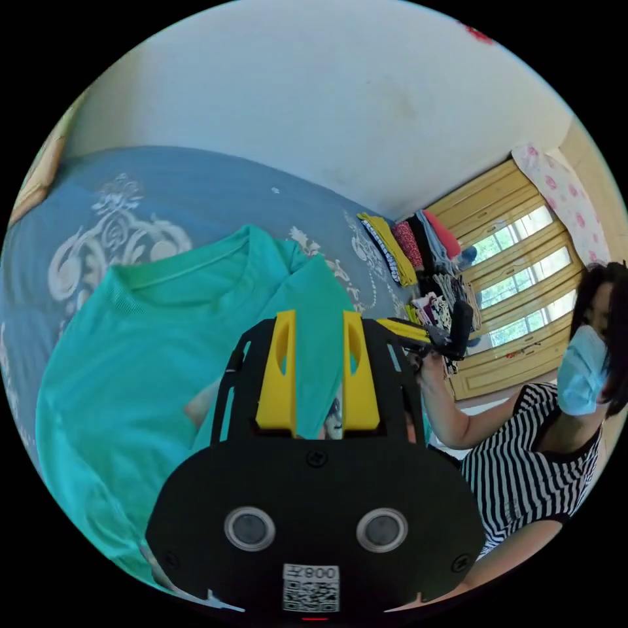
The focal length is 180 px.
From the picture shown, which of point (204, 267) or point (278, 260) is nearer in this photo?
point (204, 267)

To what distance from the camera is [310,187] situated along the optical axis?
1.948 ft

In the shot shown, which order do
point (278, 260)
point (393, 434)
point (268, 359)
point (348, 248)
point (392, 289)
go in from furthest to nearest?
point (392, 289) → point (348, 248) → point (278, 260) → point (268, 359) → point (393, 434)

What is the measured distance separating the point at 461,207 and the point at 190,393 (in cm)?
198.1

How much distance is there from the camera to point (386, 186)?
86.6 cm

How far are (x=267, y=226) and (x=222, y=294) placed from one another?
211mm

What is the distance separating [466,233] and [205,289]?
6.018ft

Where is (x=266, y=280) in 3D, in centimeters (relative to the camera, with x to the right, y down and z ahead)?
(-8.8, -6.8, 31.2)

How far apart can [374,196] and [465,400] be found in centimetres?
216.3

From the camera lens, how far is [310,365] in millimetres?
305

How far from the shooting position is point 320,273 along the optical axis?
1.312 ft

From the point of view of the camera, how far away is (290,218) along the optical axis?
43.4 cm

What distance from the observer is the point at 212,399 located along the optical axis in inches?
7.70

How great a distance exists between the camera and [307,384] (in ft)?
0.936

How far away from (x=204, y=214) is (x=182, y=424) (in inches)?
13.55

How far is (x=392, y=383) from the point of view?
0.246 feet

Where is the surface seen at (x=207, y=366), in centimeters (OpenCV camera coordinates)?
(-13.9, 5.9, 20.4)

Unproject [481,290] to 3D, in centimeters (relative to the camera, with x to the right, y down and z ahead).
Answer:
(146.0, -25.6, 122.7)

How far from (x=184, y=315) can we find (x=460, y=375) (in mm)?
2165

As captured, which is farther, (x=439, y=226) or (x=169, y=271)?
(x=439, y=226)

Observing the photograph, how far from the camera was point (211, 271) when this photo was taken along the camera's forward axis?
0.252m

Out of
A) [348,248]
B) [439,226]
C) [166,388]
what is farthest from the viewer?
[439,226]

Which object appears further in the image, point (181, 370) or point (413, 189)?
point (413, 189)
